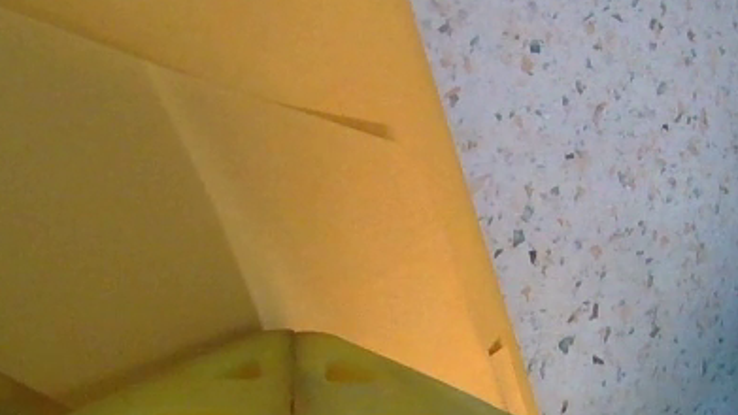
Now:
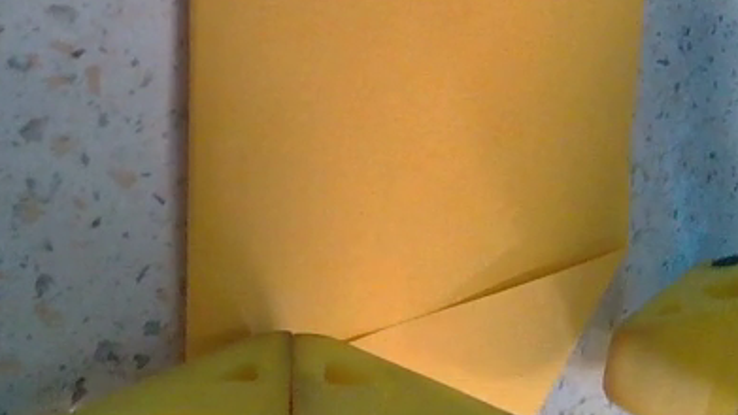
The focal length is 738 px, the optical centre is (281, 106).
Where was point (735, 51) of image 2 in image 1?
out of view
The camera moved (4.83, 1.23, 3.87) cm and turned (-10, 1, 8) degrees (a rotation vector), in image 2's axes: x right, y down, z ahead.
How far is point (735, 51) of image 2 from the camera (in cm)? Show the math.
Match in image 1: out of view, so can't triangulate
Estimated depth ≈ 18.0 cm
